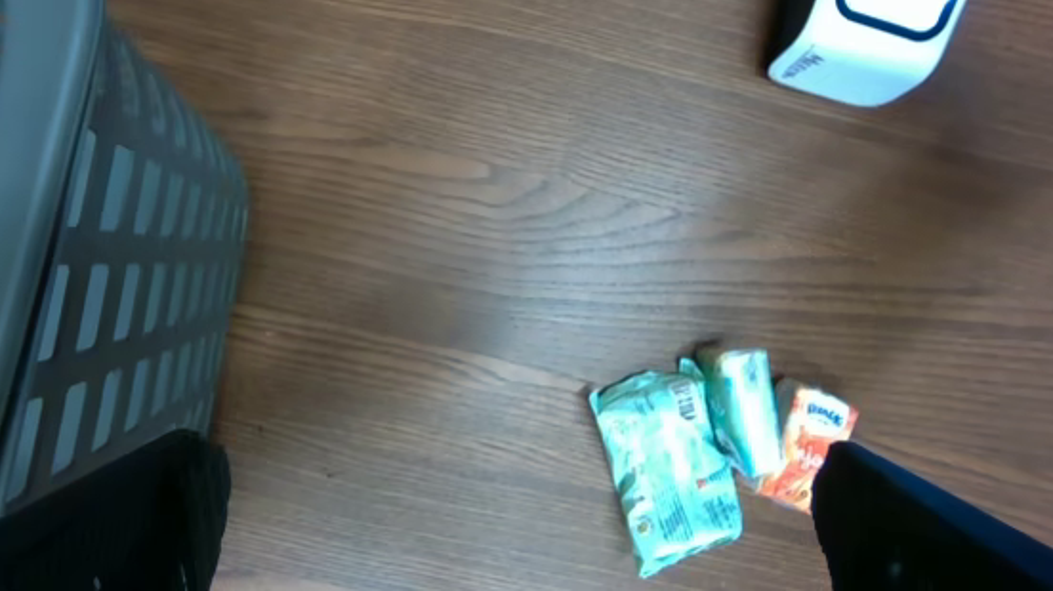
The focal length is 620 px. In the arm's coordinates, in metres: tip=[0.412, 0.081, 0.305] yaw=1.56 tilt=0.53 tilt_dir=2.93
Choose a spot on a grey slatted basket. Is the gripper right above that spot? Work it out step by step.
Grey slatted basket: pixel (102, 168)
Going straight down, the gripper lands at: (457, 329)
Offset right in the image ≈ -0.106 m
Offset up in the image ≈ 0.059 m
Image right, in the arm's axes = (cos(yaw), sin(yaw)) = (cos(1.56), sin(1.56)) = (0.011, 1.000)
Image up, in the arm's axes = (-sin(yaw), cos(yaw)) = (-1.000, 0.011)
Move = offset right * image right + offset up * image up = -0.106 * (0.011, 1.000) + 0.059 * (-1.000, 0.011) = (-0.060, -0.105) m
Goal = tip + move = (0.412, 0.081) + (-0.060, -0.105) = (0.352, -0.024) m
Length of the move = sqrt((-0.060)^2 + (-0.105)^2) = 0.121 m
Lined up (within 0.02 m)? 0.121 >= 0.02, so no
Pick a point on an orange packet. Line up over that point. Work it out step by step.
Orange packet: pixel (819, 418)
Going straight down, the gripper lands at: (457, 329)
Offset right in the image ≈ 0.232 m
Offset up in the image ≈ -0.055 m
Image right, in the arm's axes = (cos(yaw), sin(yaw)) = (cos(1.56), sin(1.56)) = (0.011, 1.000)
Image up, in the arm's axes = (-sin(yaw), cos(yaw)) = (-1.000, 0.011)
Move = offset right * image right + offset up * image up = 0.232 * (0.011, 1.000) + (-0.055) * (-1.000, 0.011) = (0.058, 0.231) m
Goal = tip + move = (0.412, 0.081) + (0.058, 0.231) = (0.470, 0.312) m
Length of the move = sqrt(0.058^2 + 0.231^2) = 0.238 m
Lined up to begin with (within 0.02 m)? 0.238 >= 0.02, so no
